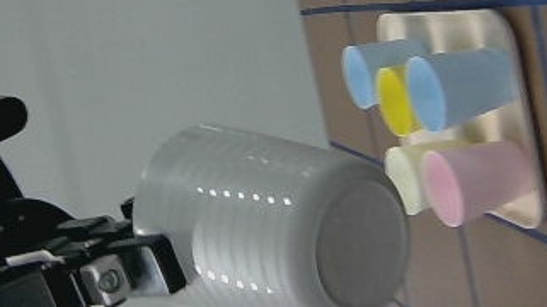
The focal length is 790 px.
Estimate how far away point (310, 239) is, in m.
0.322
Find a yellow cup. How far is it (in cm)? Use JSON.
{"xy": [397, 111], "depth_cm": 85.2}
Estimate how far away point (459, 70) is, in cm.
74.5
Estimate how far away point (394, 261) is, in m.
0.342
